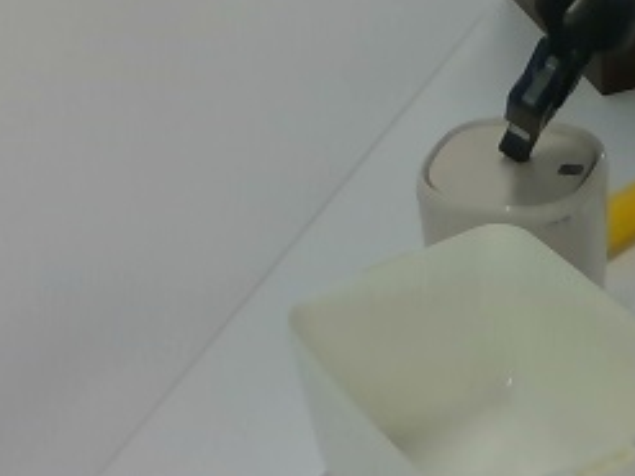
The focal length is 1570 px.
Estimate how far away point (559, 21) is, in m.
1.029
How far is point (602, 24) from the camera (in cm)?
102.0
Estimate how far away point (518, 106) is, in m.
1.058
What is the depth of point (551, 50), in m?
1.042
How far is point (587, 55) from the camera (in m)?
1.086
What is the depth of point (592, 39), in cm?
103.0
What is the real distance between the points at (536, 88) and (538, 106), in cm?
1.3
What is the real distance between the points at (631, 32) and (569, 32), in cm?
4.2
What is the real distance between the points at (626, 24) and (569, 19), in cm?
3.7
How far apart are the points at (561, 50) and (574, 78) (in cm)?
3.6
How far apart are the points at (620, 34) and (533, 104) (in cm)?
7.3
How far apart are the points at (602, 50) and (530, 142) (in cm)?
11.6
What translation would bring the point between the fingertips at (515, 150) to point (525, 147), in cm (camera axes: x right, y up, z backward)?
0.7, 0.0, 1.6
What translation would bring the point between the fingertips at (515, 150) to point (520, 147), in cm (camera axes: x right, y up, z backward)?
0.3, 0.0, 2.1
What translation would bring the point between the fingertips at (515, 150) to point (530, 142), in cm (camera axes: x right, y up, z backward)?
1.1, 0.4, 1.9
